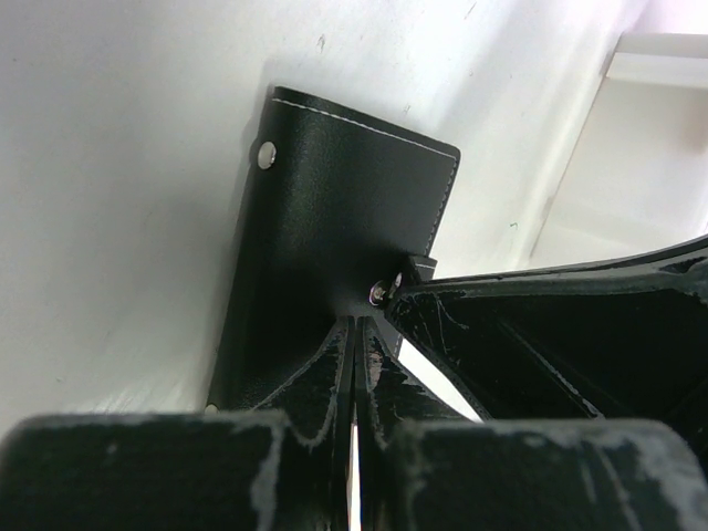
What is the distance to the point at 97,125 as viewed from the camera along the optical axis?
0.094 m

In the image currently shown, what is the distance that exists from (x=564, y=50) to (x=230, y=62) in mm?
188

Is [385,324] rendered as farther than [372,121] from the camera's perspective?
Yes

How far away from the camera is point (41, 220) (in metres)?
0.093

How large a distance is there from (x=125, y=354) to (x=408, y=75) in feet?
0.385

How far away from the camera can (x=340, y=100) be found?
13.7 cm

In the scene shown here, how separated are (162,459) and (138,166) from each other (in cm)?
8.5

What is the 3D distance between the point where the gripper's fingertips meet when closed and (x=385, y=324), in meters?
0.022

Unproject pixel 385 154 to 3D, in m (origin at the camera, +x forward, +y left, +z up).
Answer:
(0.142, -0.009, 0.033)

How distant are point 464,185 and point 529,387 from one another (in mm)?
103

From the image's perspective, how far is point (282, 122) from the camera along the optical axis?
11.9 centimetres

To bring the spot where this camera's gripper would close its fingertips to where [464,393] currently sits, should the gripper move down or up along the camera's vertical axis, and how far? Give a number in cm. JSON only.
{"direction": "down", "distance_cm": 1.8}

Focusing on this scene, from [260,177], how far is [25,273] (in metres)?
0.055

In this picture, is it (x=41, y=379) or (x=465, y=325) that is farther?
(x=465, y=325)

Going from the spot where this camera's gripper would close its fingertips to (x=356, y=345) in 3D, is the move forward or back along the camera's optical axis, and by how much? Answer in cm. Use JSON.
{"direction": "back", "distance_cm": 3.3}

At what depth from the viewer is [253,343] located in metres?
0.133

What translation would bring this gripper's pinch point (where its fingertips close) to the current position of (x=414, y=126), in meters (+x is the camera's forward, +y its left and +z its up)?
(0.017, -0.021, 0.067)

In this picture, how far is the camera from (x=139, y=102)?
0.322 ft

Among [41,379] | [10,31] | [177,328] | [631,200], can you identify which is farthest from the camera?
[631,200]

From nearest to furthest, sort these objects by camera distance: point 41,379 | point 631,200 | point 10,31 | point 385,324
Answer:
1. point 10,31
2. point 41,379
3. point 385,324
4. point 631,200

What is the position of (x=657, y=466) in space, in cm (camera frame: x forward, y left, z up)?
(3.1, -2.0, -1.3)

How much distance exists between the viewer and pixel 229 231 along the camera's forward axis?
125 mm

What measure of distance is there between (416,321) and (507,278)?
3.0cm

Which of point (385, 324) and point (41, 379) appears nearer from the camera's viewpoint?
point (41, 379)

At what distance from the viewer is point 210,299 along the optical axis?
0.128 metres

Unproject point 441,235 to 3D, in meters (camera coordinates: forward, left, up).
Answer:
(0.205, -0.038, 0.013)

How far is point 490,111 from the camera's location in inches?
7.85
